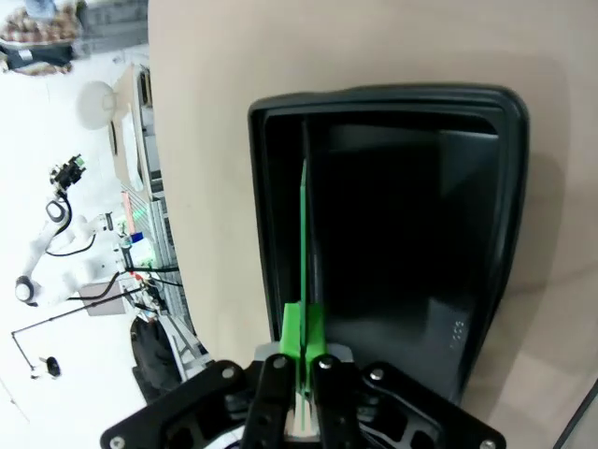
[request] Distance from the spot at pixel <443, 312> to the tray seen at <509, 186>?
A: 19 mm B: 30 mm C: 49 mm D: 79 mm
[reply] D
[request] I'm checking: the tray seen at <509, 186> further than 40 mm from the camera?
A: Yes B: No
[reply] A
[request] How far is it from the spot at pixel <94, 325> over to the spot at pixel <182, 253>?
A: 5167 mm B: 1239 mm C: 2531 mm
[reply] C
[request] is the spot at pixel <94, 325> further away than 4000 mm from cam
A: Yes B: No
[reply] B
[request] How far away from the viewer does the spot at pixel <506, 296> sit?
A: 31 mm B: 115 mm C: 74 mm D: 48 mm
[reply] B
